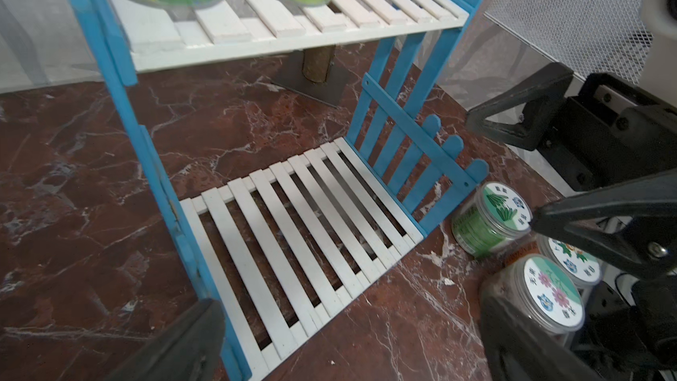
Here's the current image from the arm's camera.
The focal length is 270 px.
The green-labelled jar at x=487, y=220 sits 35.0 centimetres from the gripper's fingertips.
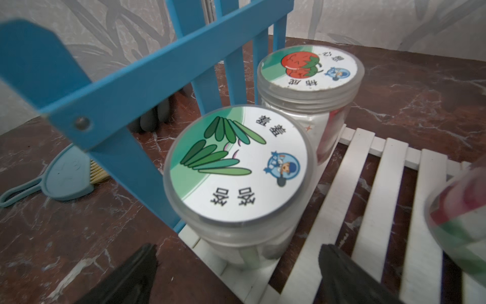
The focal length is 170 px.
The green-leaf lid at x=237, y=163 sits 4.6 centimetres from the gripper's fingertips.
